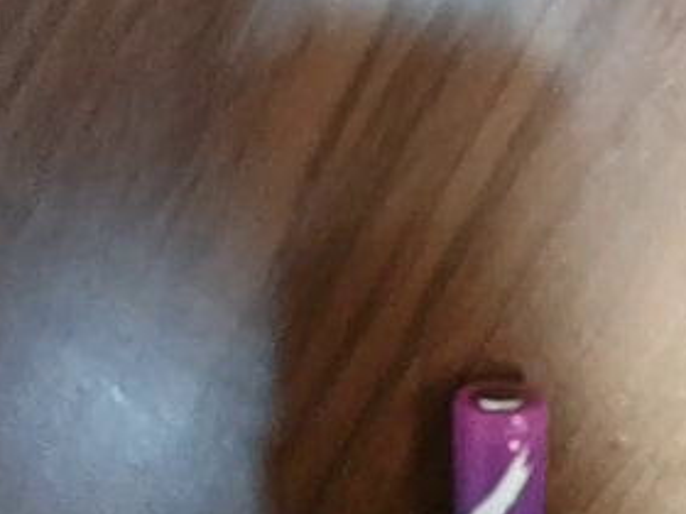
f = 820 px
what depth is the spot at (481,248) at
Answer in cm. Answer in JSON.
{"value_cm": 8.9}
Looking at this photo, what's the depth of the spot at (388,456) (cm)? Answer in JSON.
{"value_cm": 9.5}
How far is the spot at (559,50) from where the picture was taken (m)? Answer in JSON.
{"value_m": 0.083}
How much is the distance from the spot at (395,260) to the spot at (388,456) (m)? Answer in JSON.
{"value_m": 0.024}
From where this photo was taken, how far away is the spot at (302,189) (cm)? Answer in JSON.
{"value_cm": 8.9}
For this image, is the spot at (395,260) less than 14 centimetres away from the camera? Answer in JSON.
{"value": true}
